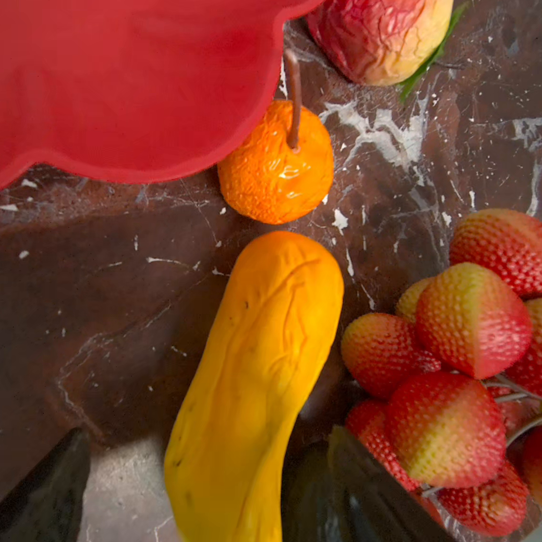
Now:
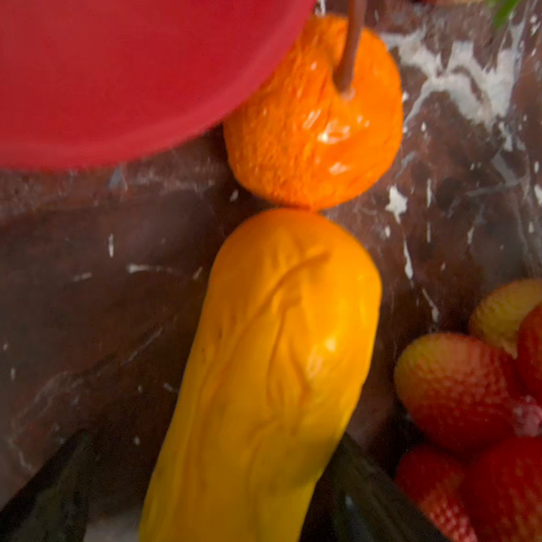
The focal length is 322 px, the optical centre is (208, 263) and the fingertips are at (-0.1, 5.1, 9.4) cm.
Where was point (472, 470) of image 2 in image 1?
[389, 402]
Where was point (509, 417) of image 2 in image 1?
[413, 364]
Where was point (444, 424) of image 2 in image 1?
[373, 374]
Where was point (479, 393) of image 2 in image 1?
[393, 348]
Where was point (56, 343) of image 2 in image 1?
[95, 311]
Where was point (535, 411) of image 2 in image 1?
[430, 361]
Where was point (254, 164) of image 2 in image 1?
[239, 192]
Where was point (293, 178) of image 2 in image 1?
[265, 201]
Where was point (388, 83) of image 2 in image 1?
[322, 142]
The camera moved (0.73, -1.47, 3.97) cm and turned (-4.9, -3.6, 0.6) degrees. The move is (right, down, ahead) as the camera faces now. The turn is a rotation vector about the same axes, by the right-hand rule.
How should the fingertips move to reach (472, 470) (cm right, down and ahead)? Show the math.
In image 1: (389, 402)
Lens distortion: small
Without the rotation = (389, 402) rotated by (4.9, 3.6, -0.6) degrees = (411, 373)
Disparity in y = 373 - 470 = -97 px
Pixels from centre = 373 - 263 = 110 px
Depth = (focal length * move down - pixels from centre * move ahead) / disparity = (322 * (-1.47) - 110 * 3.97) / (-97) = (-473.34 - 436.7) / (-97) = -910.04 / (-97) = 9.4 cm
Right of the camera: about 7.7 cm
Down from the camera: about 5.7 cm
Offset = (right, down, depth) - fingertips = (7.7, 5.7, 9.4) - (-0.1, 5.1, 9.4) = (7.8, 0.6, 0.0) cm
Between the fingers? no
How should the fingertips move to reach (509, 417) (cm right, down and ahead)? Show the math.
In image 1: (413, 364)
Lens distortion: small
Without the rotation = (413, 364) rotated by (4.9, 3.6, -0.6) degrees = (438, 336)
Disparity in y = 336 - 417 = -81 px
Pixels from centre = 336 - 263 = 73 px
Depth = (focal length * move down - pixels from centre * move ahead) / disparity = (322 * (-1.47) - 73 * 3.97) / (-81) = (-473.34 - 289.81) / (-81) = -763.15 / (-81) = 9.4 cm
Right of the camera: about 8.9 cm
Down from the camera: about 4.2 cm
Offset = (right, down, depth) - fingertips = (8.9, 4.2, 9.4) - (-0.1, 5.1, 9.4) = (9.0, -0.9, 0.0) cm
Between the fingers? no
